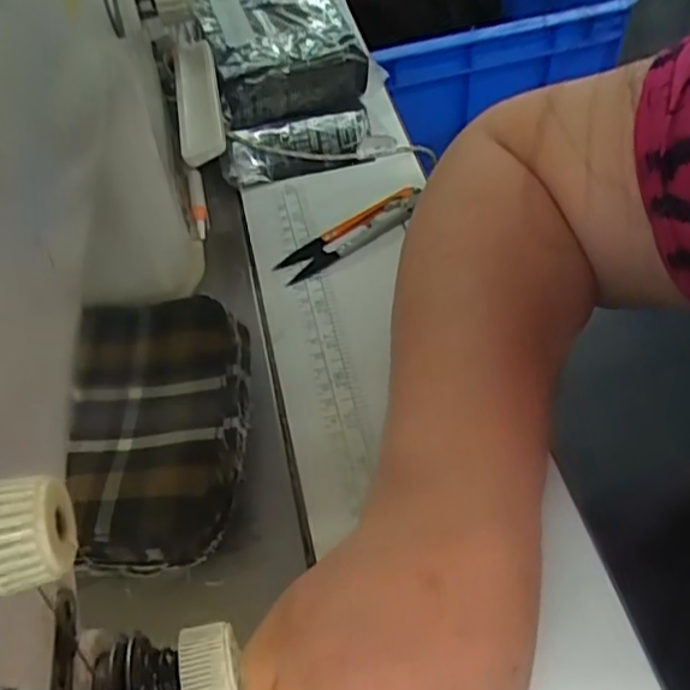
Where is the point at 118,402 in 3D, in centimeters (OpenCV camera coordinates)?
(-10.5, 2.7, 32.6)

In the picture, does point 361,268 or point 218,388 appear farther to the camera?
point 361,268

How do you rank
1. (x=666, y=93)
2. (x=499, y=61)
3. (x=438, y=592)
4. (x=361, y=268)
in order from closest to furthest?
(x=438, y=592)
(x=666, y=93)
(x=361, y=268)
(x=499, y=61)

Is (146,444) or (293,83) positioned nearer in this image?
(146,444)

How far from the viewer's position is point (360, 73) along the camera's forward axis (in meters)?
0.431

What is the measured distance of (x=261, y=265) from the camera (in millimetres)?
403

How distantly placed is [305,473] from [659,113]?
217 mm

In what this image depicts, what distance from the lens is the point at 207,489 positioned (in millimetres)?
293

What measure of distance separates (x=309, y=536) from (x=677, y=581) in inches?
9.67

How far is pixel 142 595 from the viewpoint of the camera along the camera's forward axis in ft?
0.975

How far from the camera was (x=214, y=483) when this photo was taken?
0.965 ft

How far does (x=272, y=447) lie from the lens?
0.332m

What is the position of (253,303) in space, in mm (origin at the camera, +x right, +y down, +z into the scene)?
(-51, -23, 391)

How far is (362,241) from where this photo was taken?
1.342ft

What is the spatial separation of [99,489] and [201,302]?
0.316 ft

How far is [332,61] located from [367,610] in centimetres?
32.6

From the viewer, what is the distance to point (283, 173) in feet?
1.441

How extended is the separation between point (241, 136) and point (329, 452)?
0.682 feet

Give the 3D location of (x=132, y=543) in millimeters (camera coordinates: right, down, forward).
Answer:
(-86, 81, 285)

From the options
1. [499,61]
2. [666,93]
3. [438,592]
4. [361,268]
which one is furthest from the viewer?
[499,61]

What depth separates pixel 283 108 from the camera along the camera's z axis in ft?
1.407

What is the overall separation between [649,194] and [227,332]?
0.197 metres

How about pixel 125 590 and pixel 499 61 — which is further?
pixel 499 61
